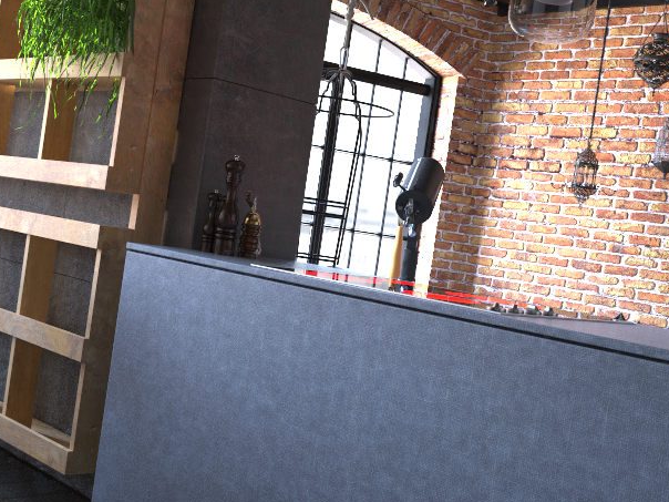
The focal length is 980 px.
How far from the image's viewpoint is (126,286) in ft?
8.89

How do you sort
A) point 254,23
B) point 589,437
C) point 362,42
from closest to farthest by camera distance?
point 589,437, point 254,23, point 362,42

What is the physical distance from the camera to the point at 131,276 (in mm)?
2697

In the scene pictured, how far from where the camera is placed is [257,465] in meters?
2.24

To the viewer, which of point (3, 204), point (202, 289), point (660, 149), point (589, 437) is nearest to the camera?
point (589, 437)

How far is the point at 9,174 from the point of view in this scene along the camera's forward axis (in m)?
3.28

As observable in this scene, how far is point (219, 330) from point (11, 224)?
118cm

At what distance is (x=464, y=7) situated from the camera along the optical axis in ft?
21.7

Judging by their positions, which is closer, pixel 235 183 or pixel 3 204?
pixel 235 183

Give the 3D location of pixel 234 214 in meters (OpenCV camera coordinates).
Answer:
(-0.28, -0.10, 2.75)

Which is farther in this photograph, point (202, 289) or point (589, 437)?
point (202, 289)

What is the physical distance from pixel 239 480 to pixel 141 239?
0.92m

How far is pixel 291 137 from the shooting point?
3079 mm

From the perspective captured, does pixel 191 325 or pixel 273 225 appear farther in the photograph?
pixel 273 225

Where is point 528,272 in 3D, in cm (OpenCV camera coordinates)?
(126, 14, 635)

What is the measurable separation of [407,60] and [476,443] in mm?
5231

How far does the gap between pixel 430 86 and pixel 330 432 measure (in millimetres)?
5047

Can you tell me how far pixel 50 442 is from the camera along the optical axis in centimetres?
292

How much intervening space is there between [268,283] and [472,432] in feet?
2.20

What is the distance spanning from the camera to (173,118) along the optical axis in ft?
9.68

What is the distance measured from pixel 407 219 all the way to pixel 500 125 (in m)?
1.59

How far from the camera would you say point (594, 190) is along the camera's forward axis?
5.77m

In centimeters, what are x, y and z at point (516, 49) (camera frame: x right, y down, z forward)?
(123, -136, 657)
